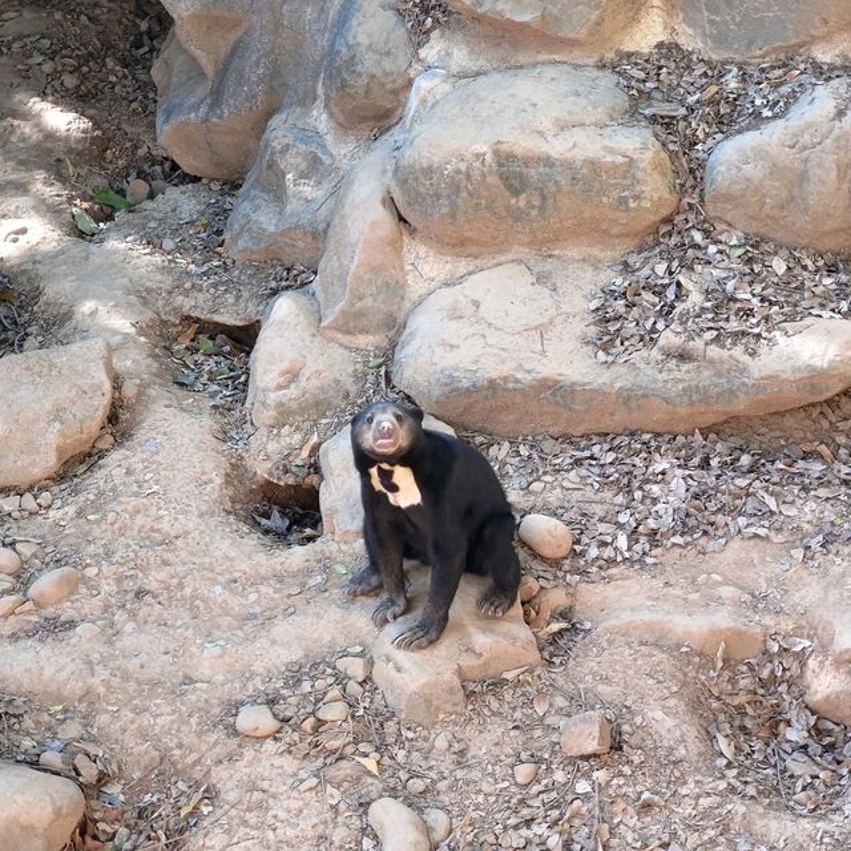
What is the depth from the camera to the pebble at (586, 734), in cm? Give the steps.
Edge pixels: (560, 734), (612, 734)
Real span parallel to the image plane ≈ 20.6 cm
Span in the image = 612 - 560 = 52 px
Focal length ≈ 1250 px
Depth = focal length × real span / span in the image = 1250 × 20.6 / 52 = 495.2 cm
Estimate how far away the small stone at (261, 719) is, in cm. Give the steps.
Edge pixels: (234, 722), (281, 722)
Real span parallel to the image plane ≈ 19.5 cm
Span in the image = 281 - 234 = 47 px
Depth = focal length × real span / span in the image = 1250 × 19.5 / 47 = 518.6 cm
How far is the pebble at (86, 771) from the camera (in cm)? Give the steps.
Edge pixels: (79, 753), (93, 785)
Real span parallel to the image plane ≈ 14.3 cm
Span in the image = √((93 - 79)² + (785 - 753)²) = 35 px
Depth = focal length × real span / span in the image = 1250 × 14.3 / 35 = 510.7 cm
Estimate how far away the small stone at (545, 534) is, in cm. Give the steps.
Edge pixels: (519, 537), (572, 537)
Real span parallel to the image plane ≈ 25.2 cm
Span in the image = 572 - 519 = 53 px
Depth = focal length × real span / span in the image = 1250 × 25.2 / 53 = 594.3 cm
